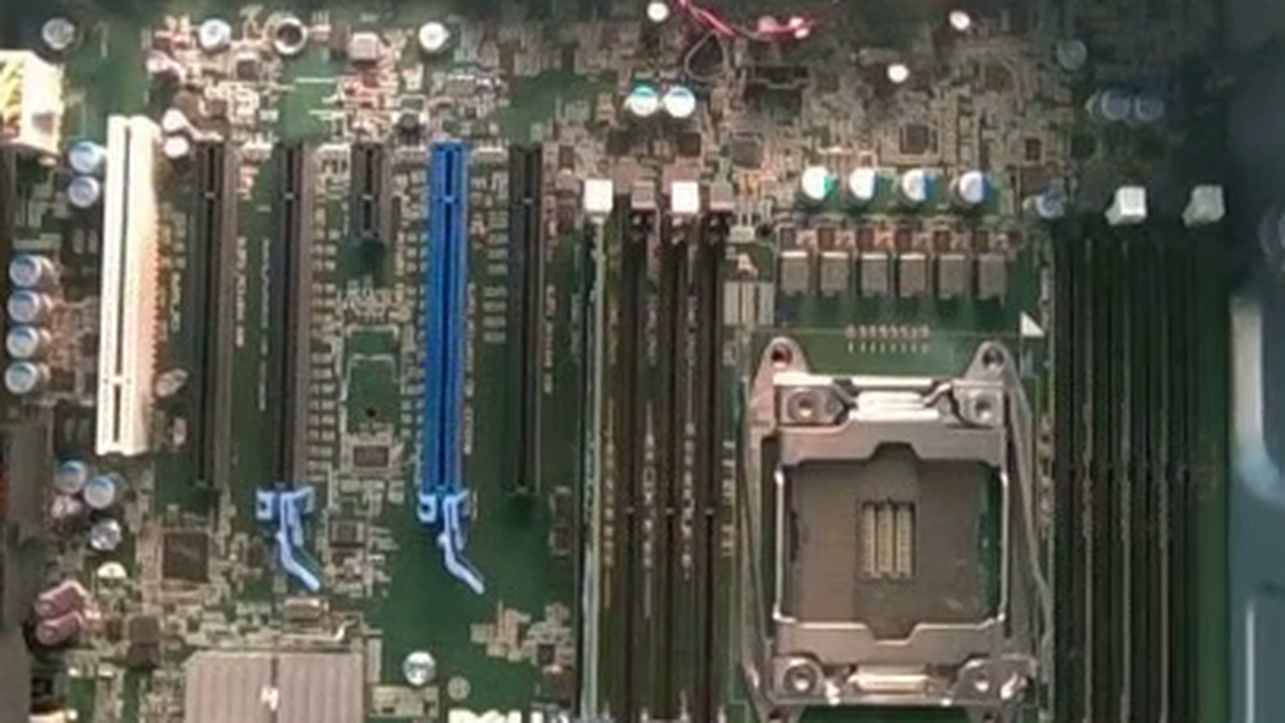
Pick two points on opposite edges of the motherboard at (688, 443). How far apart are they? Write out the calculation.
Physical size ≈ 30.8 cm
Endpoints: (62, 451), (1224, 437)
Apparent size = √((1224 - 62)² + (451 - 437)²) = 1162 px
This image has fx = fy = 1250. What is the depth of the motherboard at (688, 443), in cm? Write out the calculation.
Distance from the camera = focal length · physical size / apparent size = 1250 · 30.8 / 1162 = 33.1 cm
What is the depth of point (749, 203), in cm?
33.3
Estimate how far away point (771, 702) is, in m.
0.32
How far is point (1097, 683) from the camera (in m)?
0.32
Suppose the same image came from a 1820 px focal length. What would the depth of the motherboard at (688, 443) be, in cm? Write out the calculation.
Distance from the camera = focal length · physical size / apparent size = 1820 · 30.8 / 1162 = 48.2 cm
